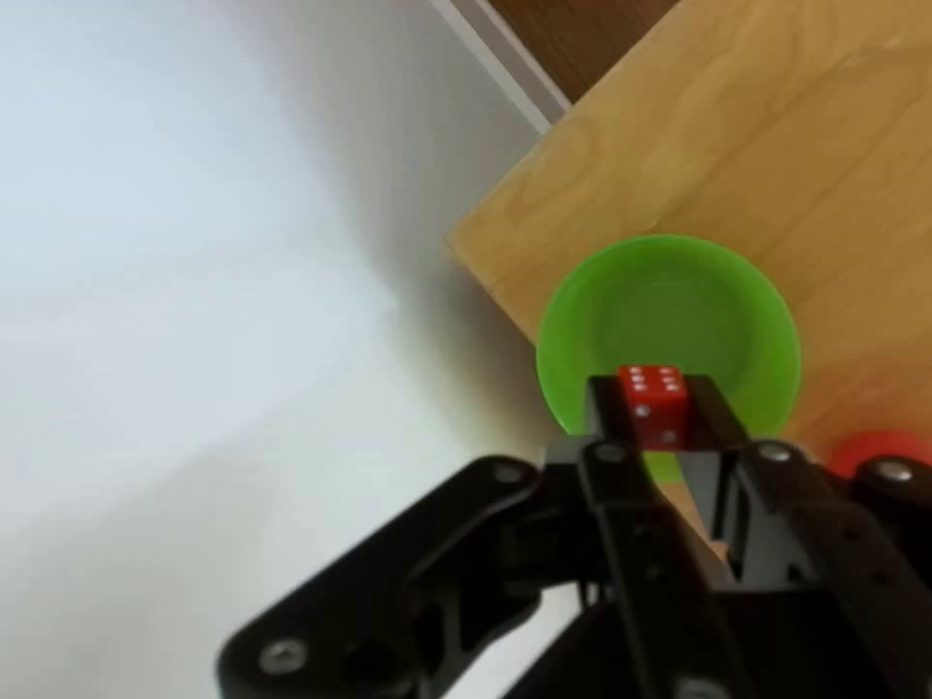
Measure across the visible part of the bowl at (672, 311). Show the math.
Physical span ≈ 11.5 cm
Edge pixels: (538, 334), (797, 336)
Apparent span = √((797 − 538)² + (336 − 334)²) = 259 px
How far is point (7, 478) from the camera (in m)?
0.222
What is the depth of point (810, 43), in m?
0.309
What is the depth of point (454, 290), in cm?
47.7
